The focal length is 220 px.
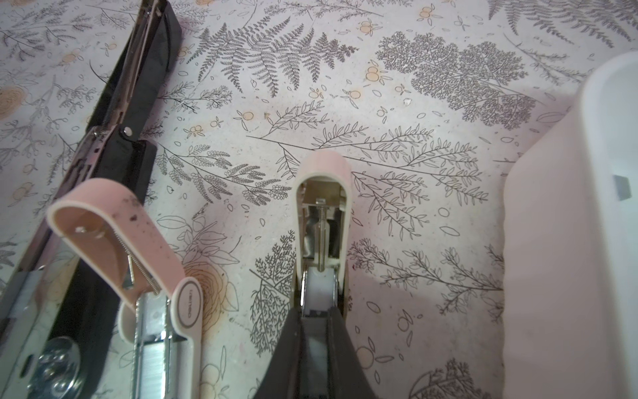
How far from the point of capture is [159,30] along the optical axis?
19.1 cm

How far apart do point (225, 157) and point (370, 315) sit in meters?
0.14

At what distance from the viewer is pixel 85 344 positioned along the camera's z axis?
11.5 centimetres

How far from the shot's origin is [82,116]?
191 mm

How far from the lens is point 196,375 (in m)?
0.11

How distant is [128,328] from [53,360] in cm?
4.2

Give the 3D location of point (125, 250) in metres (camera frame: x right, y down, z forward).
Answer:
(-0.085, 0.024, 0.100)

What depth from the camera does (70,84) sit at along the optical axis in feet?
0.68

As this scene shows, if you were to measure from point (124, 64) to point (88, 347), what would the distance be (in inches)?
7.11

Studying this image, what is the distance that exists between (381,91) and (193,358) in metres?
0.20

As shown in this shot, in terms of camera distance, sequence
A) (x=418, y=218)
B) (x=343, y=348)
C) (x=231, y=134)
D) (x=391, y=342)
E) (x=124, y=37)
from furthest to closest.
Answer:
(x=124, y=37) → (x=231, y=134) → (x=418, y=218) → (x=391, y=342) → (x=343, y=348)

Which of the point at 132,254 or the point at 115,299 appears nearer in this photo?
the point at 132,254

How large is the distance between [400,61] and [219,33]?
0.588 ft

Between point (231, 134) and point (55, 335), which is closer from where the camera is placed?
point (55, 335)

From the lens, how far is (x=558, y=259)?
86 millimetres

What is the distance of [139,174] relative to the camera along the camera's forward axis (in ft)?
0.51

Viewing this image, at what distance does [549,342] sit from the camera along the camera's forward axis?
0.08 meters

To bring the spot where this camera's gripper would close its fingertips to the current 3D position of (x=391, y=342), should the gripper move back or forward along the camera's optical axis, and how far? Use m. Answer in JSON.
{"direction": "forward", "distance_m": 0.021}

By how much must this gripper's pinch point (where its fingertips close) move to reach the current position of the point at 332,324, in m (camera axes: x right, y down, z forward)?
(0.007, -0.006, -0.013)

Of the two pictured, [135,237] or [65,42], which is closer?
[135,237]

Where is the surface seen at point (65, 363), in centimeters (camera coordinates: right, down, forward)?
(-12.2, 7.8, 11.0)

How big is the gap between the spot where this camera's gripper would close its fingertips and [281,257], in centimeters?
4.8

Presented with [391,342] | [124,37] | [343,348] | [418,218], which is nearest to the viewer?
[343,348]

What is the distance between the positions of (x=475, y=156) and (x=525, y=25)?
153 millimetres

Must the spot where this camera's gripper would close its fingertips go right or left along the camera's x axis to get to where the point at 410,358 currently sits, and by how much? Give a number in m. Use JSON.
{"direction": "right", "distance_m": 0.049}

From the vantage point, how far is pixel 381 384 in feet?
0.36

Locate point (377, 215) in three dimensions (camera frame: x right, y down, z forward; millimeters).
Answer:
(40, 13, 142)
